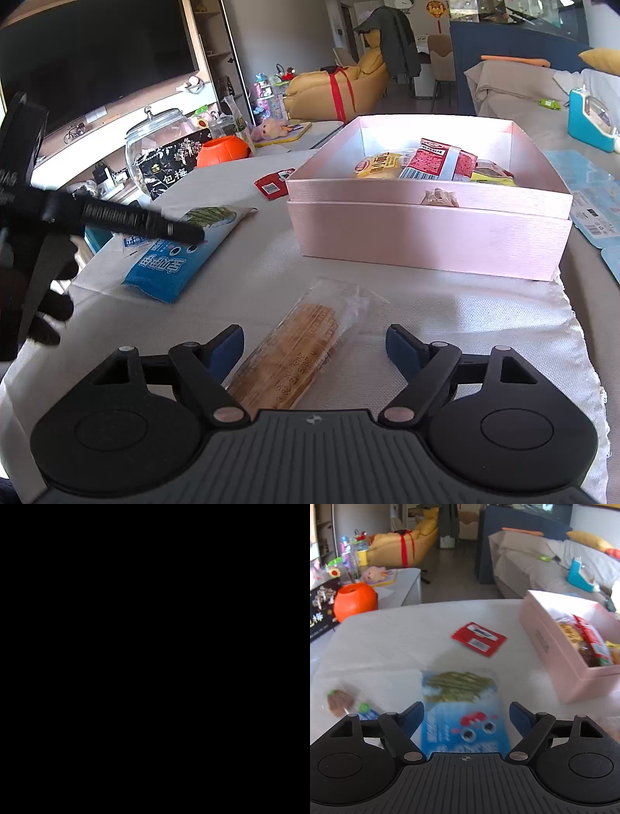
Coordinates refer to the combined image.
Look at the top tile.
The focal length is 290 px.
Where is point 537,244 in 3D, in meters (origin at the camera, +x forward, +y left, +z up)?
(0.144, -0.143, 0.011)

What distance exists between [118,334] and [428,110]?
3295 millimetres

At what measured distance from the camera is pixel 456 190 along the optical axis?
0.499 ft

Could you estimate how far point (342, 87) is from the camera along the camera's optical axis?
1560 millimetres

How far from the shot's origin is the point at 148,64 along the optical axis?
5.107ft

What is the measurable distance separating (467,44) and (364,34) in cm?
70.4

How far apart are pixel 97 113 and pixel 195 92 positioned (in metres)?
0.865

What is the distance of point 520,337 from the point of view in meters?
0.133

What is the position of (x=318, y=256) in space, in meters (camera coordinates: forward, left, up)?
(0.229, -0.003, 0.004)

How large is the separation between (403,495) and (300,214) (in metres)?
0.191

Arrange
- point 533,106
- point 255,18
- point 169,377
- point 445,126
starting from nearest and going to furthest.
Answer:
point 169,377
point 445,126
point 533,106
point 255,18

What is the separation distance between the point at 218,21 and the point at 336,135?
9.696 feet

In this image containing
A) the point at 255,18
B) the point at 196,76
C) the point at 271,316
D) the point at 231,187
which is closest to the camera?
the point at 271,316

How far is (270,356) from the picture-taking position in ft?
0.427

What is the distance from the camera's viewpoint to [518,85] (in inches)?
39.47

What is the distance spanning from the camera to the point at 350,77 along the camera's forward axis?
154.8 centimetres

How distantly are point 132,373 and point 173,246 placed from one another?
21.9 cm

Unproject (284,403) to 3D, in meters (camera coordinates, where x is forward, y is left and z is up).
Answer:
(0.113, 0.013, -0.061)

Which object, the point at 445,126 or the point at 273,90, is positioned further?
the point at 273,90

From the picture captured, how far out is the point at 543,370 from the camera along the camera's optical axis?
0.111 m

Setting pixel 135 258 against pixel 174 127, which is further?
pixel 174 127

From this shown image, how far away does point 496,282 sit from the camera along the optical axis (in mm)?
168

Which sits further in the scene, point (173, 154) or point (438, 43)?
point (438, 43)
